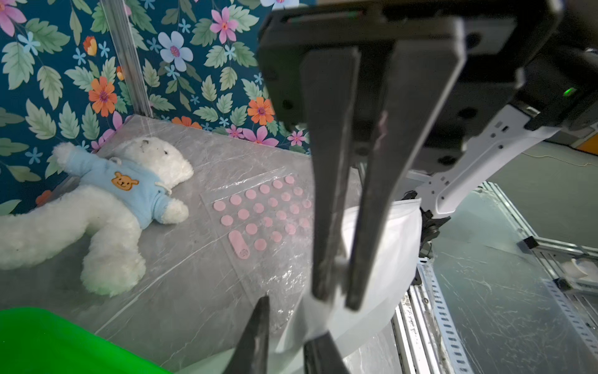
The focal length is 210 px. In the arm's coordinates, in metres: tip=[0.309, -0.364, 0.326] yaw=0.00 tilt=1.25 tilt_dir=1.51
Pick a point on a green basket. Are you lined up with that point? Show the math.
Green basket: at (44, 346)
Going straight down, the gripper lands at: (289, 306)
Offset right in the picture ≈ -0.246 m
Offset up in the picture ≈ 0.015 m, ignoring height (the point only appears below the landing spot because of the viewpoint)
Picture right, in the arm's axes = (cos(yaw), sin(yaw)) = (cos(0.00), sin(0.00)) = (1.000, 0.000)
Picture up, in the arm's axes = (-sin(yaw), cos(yaw)) = (0.000, 1.000)
Move = offset right × picture right + offset up × picture up = -0.246 × (1.000, 0.000) + 0.015 × (0.000, 1.000) = (-0.246, 0.015) m
Target = tip + move = (0.309, -0.364) + (-0.246, 0.015) = (0.063, -0.349) m
Distance to move = √((-0.246)² + 0.015²) = 0.246 m
Lined up (within 0.02 m)? 0.246 ≥ 0.02, so no
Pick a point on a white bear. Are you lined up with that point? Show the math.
White bear: at (96, 211)
Going straight down, the gripper lands at: (289, 306)
Offset right in the picture ≈ -0.277 m
Offset up in the picture ≈ 0.180 m
Picture right, in the arm's axes = (cos(yaw), sin(yaw)) = (cos(0.00), sin(0.00)) = (1.000, 0.000)
Picture up, in the arm's axes = (-sin(yaw), cos(yaw)) = (0.000, 1.000)
Move = offset right × picture right + offset up × picture up = -0.277 × (1.000, 0.000) + 0.180 × (0.000, 1.000) = (-0.277, 0.180) m
Target = tip + move = (0.309, -0.364) + (-0.277, 0.180) = (0.032, -0.184) m
Distance to move = √((-0.277)² + 0.180²) = 0.330 m
Lined up (within 0.02 m)? 0.330 ≥ 0.02, so no
